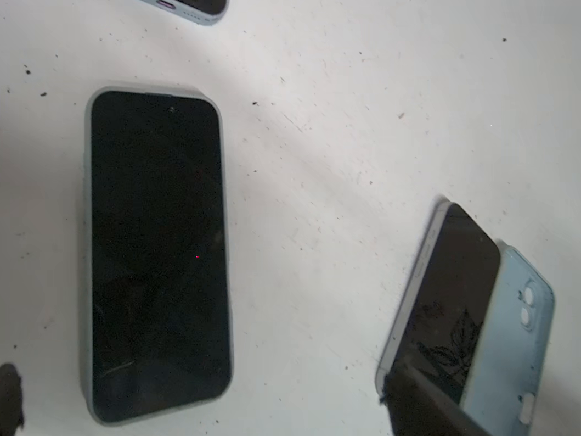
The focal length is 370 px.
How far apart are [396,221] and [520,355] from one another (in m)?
0.164

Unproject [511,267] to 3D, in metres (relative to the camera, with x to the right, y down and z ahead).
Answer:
(0.181, 0.036, 0.379)

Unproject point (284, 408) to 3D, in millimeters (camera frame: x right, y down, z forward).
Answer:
(-7, 101, 232)

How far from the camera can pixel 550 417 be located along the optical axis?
1.287 feet

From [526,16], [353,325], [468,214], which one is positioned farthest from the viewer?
[526,16]

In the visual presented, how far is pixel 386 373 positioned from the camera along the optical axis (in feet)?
0.909

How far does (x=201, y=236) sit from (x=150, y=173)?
42mm

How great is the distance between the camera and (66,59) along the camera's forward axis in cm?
16.1

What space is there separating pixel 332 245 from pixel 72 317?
16.4 cm

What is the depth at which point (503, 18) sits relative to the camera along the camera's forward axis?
41.6cm

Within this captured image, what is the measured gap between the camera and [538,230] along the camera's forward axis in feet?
1.355

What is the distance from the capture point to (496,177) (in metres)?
0.381

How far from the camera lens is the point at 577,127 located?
48.1cm

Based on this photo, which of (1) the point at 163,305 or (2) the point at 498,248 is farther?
(2) the point at 498,248

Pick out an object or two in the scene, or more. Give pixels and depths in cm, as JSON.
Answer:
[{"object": "pale grey-blue soft case", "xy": [502, 348], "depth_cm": 35.9}]

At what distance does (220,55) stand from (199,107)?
0.044m

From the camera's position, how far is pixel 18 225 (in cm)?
14.8

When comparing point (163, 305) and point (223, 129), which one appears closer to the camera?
point (163, 305)
